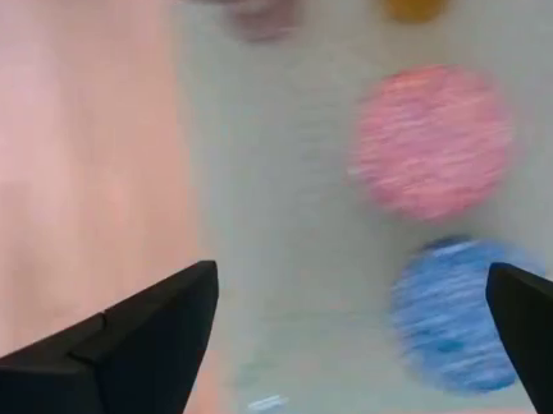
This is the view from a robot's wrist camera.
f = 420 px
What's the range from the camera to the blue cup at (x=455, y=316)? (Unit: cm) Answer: Somewhere near 19.0 centimeters.
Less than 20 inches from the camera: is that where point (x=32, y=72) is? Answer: Yep
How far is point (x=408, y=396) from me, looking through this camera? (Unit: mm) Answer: About 329 millimeters from the camera.
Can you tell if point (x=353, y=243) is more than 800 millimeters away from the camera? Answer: Nope
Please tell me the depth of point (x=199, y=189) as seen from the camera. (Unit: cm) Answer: 35.7 centimeters.
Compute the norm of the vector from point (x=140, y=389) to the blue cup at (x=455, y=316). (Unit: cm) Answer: They're about 16.2 centimeters apart.
